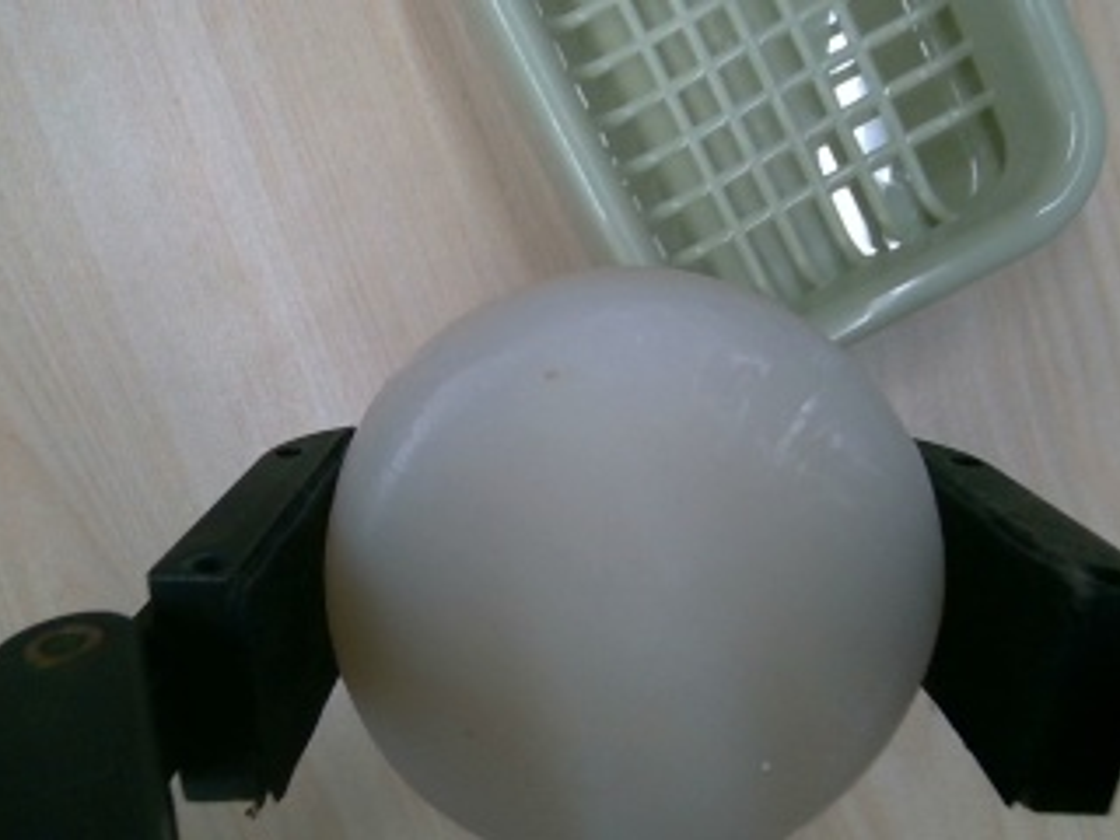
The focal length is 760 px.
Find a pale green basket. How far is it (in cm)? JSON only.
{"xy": [813, 148], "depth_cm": 15.5}
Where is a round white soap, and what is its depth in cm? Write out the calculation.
Location: (635, 540)
Opposite edges: (330, 554), (939, 554)
Apparent size = 939 − 330 = 609 px
Actual size ≈ 6.2 cm
Distance from the camera = focal length × actual size ÷ apparent size = 760 × 6.2 ÷ 609 = 7.7 cm
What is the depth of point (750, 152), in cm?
15.5
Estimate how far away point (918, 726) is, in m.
0.17
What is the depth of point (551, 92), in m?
0.13
